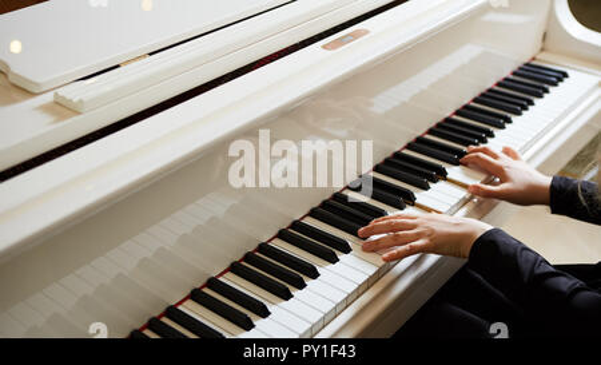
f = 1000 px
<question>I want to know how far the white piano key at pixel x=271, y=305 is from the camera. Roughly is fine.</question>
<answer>About 119 cm</answer>
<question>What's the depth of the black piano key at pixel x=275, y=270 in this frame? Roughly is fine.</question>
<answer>About 123 cm</answer>
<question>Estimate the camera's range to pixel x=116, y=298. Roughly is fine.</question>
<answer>About 112 cm</answer>
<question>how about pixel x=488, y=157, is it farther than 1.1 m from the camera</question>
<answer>Yep</answer>
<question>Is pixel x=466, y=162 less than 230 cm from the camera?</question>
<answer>Yep</answer>
